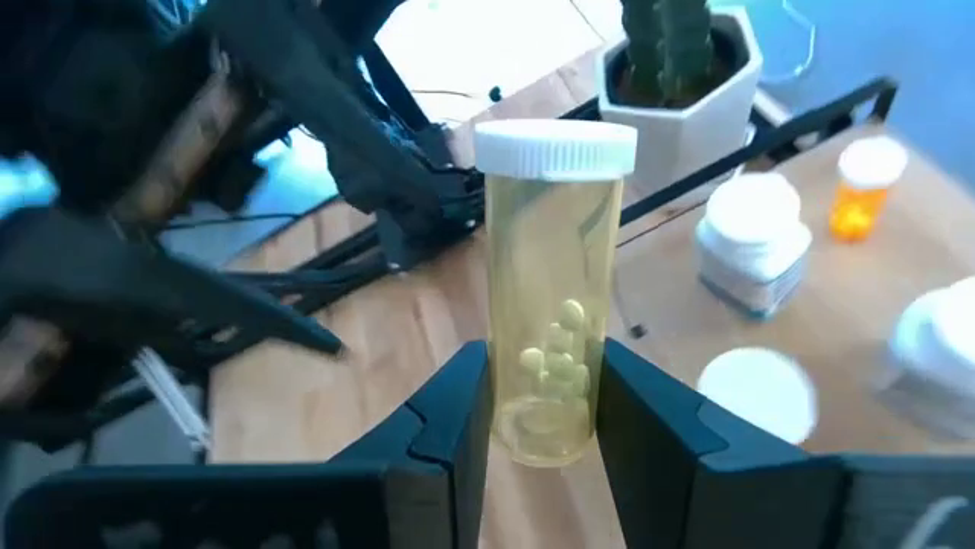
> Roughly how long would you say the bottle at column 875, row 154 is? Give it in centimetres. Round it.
I make the bottle at column 875, row 154 about 6 cm.
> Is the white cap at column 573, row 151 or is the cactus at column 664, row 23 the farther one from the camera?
Looks like the cactus.
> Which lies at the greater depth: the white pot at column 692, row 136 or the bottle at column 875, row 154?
The white pot is the more distant one.
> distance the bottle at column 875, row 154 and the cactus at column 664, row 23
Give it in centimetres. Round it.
Somewhere around 19 cm.
